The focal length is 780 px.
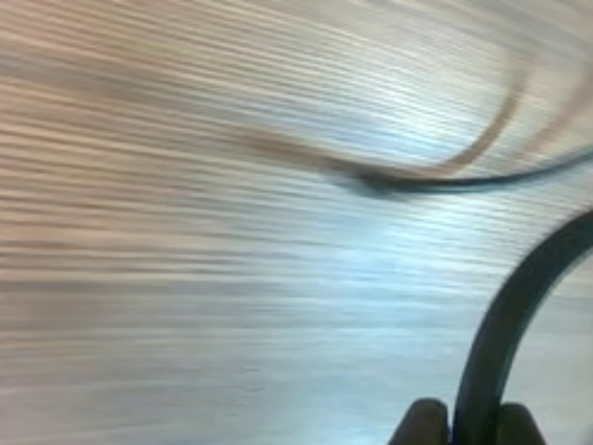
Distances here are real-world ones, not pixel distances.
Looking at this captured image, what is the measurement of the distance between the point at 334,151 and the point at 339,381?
0.289 ft

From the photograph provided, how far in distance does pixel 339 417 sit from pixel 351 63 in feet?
0.437

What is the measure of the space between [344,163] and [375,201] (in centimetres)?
2.1

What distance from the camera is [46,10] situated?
214 millimetres

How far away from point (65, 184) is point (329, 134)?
0.085m

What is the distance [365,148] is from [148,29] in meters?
0.086

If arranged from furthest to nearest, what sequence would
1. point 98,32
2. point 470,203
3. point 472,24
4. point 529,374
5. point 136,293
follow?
point 529,374 > point 470,203 > point 472,24 > point 136,293 > point 98,32

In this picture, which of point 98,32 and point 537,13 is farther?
point 537,13

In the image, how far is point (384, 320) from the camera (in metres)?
0.301

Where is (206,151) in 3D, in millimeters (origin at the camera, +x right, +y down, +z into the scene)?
(-26, -22, 246)

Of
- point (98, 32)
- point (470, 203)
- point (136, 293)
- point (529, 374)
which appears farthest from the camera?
point (529, 374)

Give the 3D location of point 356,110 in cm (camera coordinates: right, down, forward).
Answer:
(2.1, -3.9, 27.1)

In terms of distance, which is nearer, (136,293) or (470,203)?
(136,293)

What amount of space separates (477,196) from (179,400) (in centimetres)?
13.7

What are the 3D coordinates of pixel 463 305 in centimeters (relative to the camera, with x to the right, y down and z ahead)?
(7.0, 3.5, 32.3)

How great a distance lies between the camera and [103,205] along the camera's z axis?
0.771ft

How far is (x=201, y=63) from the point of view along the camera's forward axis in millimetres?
238

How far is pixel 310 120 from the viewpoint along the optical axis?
0.860ft

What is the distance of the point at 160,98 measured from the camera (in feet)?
0.772

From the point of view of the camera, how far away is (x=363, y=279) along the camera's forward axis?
0.953ft

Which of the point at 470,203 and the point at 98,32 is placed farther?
the point at 470,203

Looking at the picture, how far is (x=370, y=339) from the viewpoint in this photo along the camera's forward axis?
300 millimetres

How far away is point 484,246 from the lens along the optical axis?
12.62 inches
